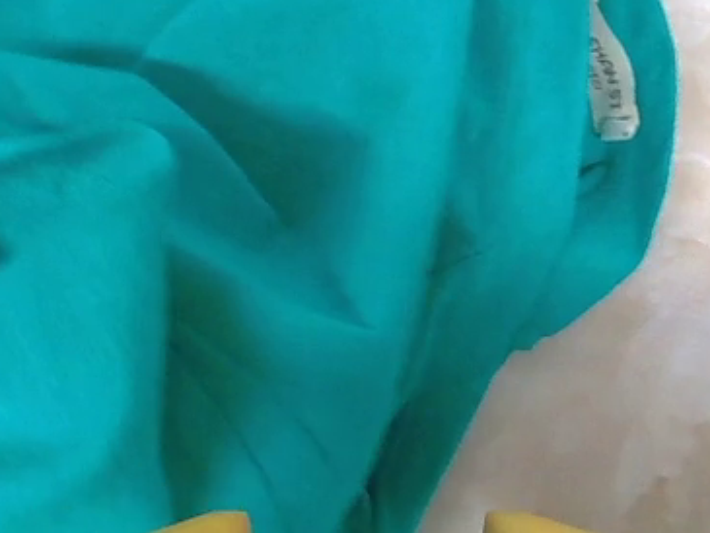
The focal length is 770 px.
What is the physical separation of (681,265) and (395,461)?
9.5 centimetres

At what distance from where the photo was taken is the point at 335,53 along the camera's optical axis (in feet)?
0.53

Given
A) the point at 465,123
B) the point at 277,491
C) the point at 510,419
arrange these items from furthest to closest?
the point at 510,419, the point at 465,123, the point at 277,491

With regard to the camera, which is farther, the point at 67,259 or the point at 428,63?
the point at 428,63

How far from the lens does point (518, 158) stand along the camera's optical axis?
0.17 m

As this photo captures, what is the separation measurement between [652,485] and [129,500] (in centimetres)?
13.0

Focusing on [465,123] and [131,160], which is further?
[465,123]

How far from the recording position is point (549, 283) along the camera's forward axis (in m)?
0.18

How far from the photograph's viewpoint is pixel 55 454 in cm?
12.0

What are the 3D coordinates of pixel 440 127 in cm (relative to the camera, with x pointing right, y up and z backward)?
(1.8, 2.8, -15.6)

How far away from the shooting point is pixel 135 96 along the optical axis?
14.5 centimetres

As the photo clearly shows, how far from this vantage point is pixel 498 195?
17.1cm

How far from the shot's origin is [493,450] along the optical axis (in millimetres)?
193

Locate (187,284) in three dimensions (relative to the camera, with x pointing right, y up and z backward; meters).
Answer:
(-0.031, -0.003, -0.142)

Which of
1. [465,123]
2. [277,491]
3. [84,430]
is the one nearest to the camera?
[84,430]

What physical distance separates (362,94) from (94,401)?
0.08 meters

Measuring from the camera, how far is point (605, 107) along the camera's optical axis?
0.20 metres

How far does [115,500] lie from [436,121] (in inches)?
3.66

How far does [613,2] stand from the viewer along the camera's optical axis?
18.3 centimetres

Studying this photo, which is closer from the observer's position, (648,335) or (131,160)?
(131,160)

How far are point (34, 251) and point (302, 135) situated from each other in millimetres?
62

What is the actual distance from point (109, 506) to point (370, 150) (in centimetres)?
8.3

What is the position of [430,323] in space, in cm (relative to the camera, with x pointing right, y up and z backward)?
(1.7, -1.3, -17.4)
